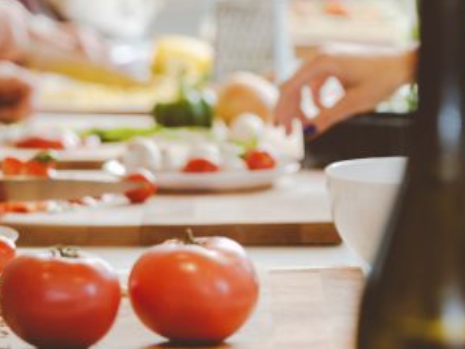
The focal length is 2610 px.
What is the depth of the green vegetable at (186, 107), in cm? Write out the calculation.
Endpoints: (151, 110), (213, 110)
Actual size ≈ 9.1 cm
Size in the image = 213 - 151 = 62 px
Depth = focal length × actual size / size in the image = 2610 × 9.1 / 62 = 383.1 cm
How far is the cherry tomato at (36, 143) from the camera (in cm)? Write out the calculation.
Endpoints: (13, 143), (66, 147)
Actual size ≈ 7.4 cm
Size in the image = √((66 - 13)² + (147 - 143)²) = 53 px
Depth = focal length × actual size / size in the image = 2610 × 7.4 / 53 = 364.4 cm
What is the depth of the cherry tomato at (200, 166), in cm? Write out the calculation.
Endpoints: (182, 166), (219, 167)
Actual size ≈ 4.4 cm
Size in the image = √((219 - 182)² + (167 - 166)²) = 37 px
Depth = focal length × actual size / size in the image = 2610 × 4.4 / 37 = 310.4 cm
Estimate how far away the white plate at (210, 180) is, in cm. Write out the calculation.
Endpoints: (148, 178), (298, 169)
Actual size ≈ 17.8 cm
Size in the image = √((298 - 148)² + (178 - 169)²) = 150 px
Depth = focal length × actual size / size in the image = 2610 × 17.8 / 150 = 309.7 cm
